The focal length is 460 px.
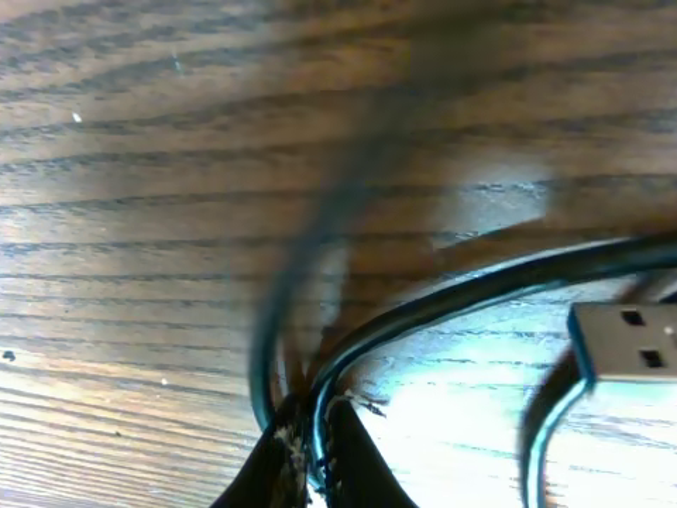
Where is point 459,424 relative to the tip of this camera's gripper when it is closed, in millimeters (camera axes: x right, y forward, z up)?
(28, -3, 0)

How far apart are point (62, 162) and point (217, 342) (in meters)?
0.04

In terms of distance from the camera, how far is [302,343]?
0.09 metres

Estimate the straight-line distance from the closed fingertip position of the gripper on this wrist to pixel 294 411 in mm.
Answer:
15

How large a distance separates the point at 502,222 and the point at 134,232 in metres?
0.06

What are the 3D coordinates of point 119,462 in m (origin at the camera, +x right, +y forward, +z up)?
(-0.061, 0.123, -0.058)

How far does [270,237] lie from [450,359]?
38 millimetres

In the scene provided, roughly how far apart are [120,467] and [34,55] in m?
0.11

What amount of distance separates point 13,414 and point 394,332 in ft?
0.35

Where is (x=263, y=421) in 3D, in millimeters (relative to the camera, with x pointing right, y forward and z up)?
(-17, 101, -37)

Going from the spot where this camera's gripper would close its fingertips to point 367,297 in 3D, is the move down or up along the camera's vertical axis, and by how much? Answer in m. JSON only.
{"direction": "up", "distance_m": 0.027}

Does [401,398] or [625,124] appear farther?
[401,398]

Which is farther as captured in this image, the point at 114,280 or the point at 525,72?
the point at 114,280

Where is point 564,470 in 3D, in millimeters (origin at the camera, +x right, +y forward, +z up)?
(47, 97, -45)

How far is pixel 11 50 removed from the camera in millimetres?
59

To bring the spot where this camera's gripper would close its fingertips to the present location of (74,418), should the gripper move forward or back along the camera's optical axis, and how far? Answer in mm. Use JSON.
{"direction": "forward", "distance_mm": 18}

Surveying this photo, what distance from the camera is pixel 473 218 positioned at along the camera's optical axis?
6.5cm

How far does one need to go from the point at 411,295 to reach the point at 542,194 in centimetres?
2.5

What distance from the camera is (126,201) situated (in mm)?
71

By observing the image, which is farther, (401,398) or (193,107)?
(401,398)

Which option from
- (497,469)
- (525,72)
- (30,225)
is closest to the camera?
(525,72)

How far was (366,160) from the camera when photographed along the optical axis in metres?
0.06

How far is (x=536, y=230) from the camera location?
65mm

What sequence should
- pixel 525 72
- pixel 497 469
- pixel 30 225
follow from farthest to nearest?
pixel 497 469
pixel 30 225
pixel 525 72

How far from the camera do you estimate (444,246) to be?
0.07 metres

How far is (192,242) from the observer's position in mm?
74

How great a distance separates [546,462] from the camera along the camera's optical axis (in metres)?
0.10
